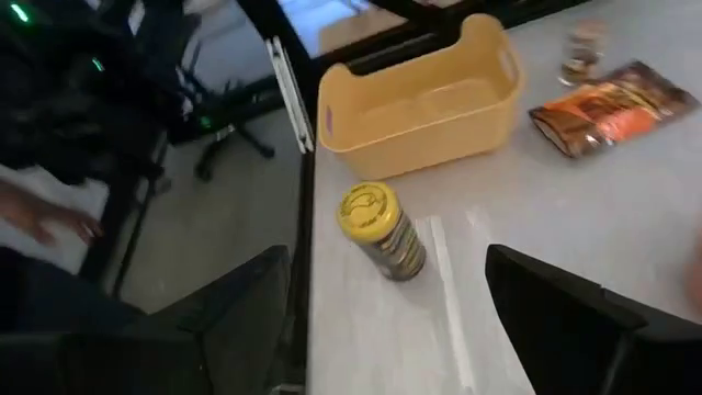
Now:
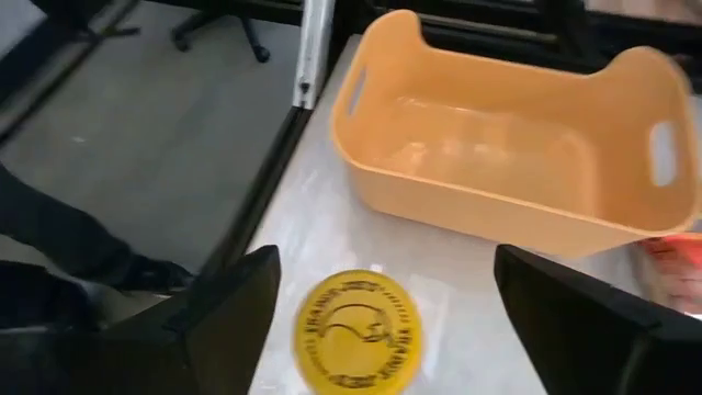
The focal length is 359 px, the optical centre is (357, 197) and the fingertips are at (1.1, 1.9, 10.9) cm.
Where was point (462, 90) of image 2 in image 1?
[393, 90]
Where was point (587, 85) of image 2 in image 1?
[457, 49]
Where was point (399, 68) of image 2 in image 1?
[349, 96]
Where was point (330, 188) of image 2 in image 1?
[342, 184]
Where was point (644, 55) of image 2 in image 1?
[473, 18]
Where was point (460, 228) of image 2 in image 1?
[430, 162]
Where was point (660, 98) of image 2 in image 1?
[492, 36]
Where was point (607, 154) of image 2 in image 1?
[492, 80]
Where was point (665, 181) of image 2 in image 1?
[511, 76]
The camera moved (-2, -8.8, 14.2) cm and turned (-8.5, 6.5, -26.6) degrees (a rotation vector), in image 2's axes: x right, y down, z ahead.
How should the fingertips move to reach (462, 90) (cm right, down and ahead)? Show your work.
In image 1: (393, 90)
Lens distortion: small
With the camera's turn undone = (393, 90) rotated by (8.5, -6.5, 26.6) degrees = (413, 52)
Parallax in x = 413 - 462 = -49 px
Pixels from centre = 413 - 357 = 56 px
Depth = (focal length · move right - pixels from centre · move ahead) / parallax = (359 · (-2) - 56 · 14.2) / (-49) = (-718 - 795.2) / (-49) = -1513.2 / (-49) = 30.9 cm
Right of the camera = (x - centre x) · depth / focal length = (462 - 357) · 30.9 / 359 = 9.0 cm
Down from the camera = (y - centre y) · depth / focal length = (90 - 197) · 30.9 / 359 = -9.2 cm
Offset = (right, down, depth) - fingertips = (9.0, -9.2, 30.9) - (1.1, 1.9, 10.9) = (7.9, -11.1, 20.0) cm
Between the fingers? no
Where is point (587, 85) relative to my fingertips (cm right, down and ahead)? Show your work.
In image 1: (457, 49)
Lens distortion: small
With the camera's turn undone = (457, 49) rotated by (8.5, -6.5, 26.6) degrees = (489, 46)
Parallax in x = 489 - 587 = -98 px
Pixels from centre = 489 - 357 = 132 px
Depth = (focal length · move right - pixels from centre · move ahead) / parallax = (359 · (-2) - 132 · 14.2) / (-98) = (-718 - 1874.4) / (-98) = -2592.4 / (-98) = 26.5 cm
Right of the camera ≈ 17.2 cm
Down from the camera ≈ -8.4 cm
Offset = (right, down, depth) - fingertips = (17.2, -8.4, 26.5) - (1.1, 1.9, 10.9) = (16.1, -10.3, 15.6) cm
Between the fingers? no
